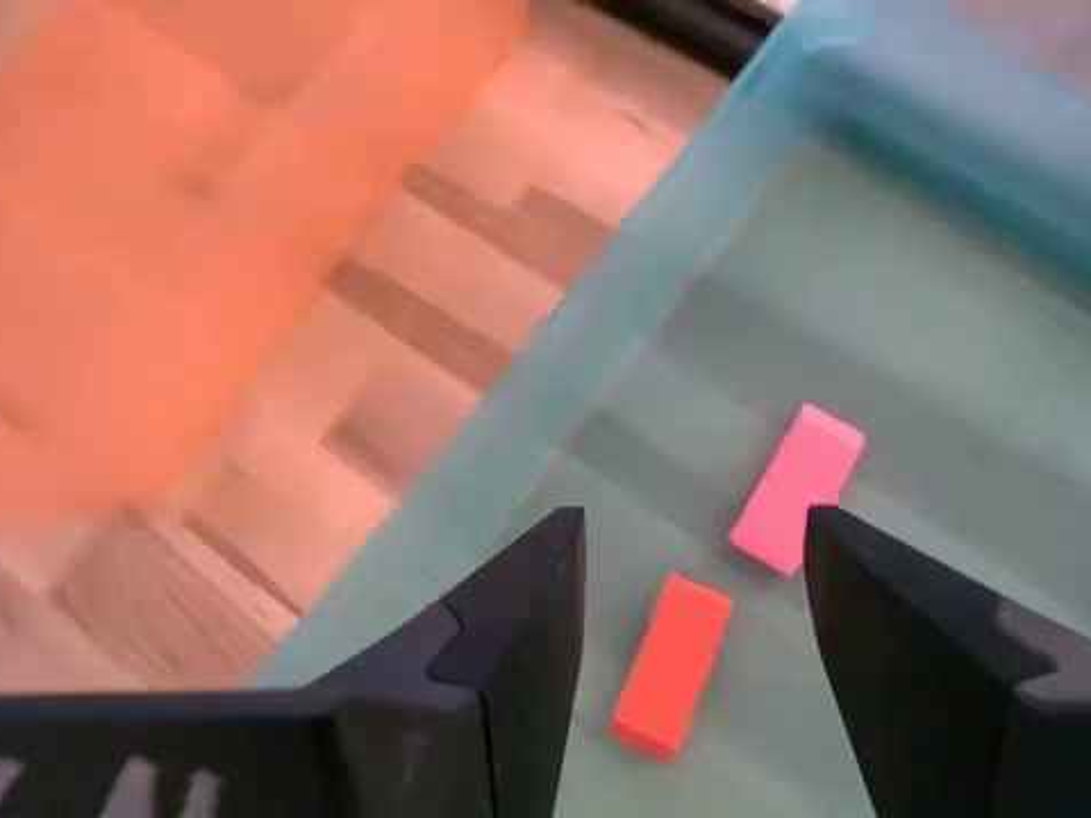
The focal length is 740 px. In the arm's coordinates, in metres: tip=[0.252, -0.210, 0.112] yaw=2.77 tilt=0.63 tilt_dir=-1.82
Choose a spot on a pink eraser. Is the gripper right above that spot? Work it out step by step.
Pink eraser: pixel (796, 487)
Spot straight below the gripper: (707, 573)
Error right in the picture ≈ 0.028 m
Error up in the picture ≈ 0.026 m
Picture right, in the arm's axes = (cos(yaw), sin(yaw)) = (cos(2.77), sin(2.77)) = (-0.932, 0.363)
Picture up, in the arm's axes = (-sin(yaw), cos(yaw)) = (-0.363, -0.932)
Move = error right · picture right + error up · picture up = 0.028 · (-0.932, 0.363) + 0.026 · (-0.363, -0.932) = (-0.036, -0.014) m
Target = tip + move = (0.252, -0.210) + (-0.036, -0.014) = (0.216, -0.224) m
Distance to move = √((-0.036)² + (-0.014)²) = 0.039 m
Lined up (within 0.02 m)? 0.039 ≥ 0.02, so no
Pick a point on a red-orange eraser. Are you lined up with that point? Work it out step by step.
Red-orange eraser: pixel (669, 662)
Spot straight below the gripper: (707, 573)
Error right in the picture ≈ -0.012 m
Error up in the picture ≈ -0.025 m
Picture right, in the arm's axes = (cos(yaw), sin(yaw)) = (cos(2.77), sin(2.77)) = (-0.932, 0.363)
Picture up, in the arm's axes = (-sin(yaw), cos(yaw)) = (-0.363, -0.932)
Move = error right · picture right + error up · picture up = -0.012 · (-0.932, 0.363) + (-0.025) · (-0.363, -0.932) = (0.020, 0.019) m
Target = tip + move = (0.252, -0.210) + (0.020, 0.019) = (0.272, -0.191) m
Distance to move = √(0.020² + 0.019²) = 0.028 m
Lined up (within 0.02 m)? 0.028 ≥ 0.02, so no
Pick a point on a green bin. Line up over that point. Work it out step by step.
Green bin: pixel (1030, 169)
Spot straight below the gripper: (707, 573)
Error right in the picture ≈ 0.096 m
Error up in the picture ≈ 0.111 m
Picture right, in the arm's axes = (cos(yaw), sin(yaw)) = (cos(2.77), sin(2.77)) = (-0.932, 0.363)
Picture up, in the arm's axes = (-sin(yaw), cos(yaw)) = (-0.363, -0.932)
Move = error right · picture right + error up · picture up = 0.096 · (-0.932, 0.363) + 0.111 · (-0.363, -0.932) = (-0.130, -0.069) m
Target = tip + move = (0.252, -0.210) + (-0.130, -0.069) = (0.122, -0.279) m
Distance to move = √((-0.130)² + (-0.069)²) = 0.147 m
Lined up already (within 0.02 m)? 0.147 ≥ 0.02, so no
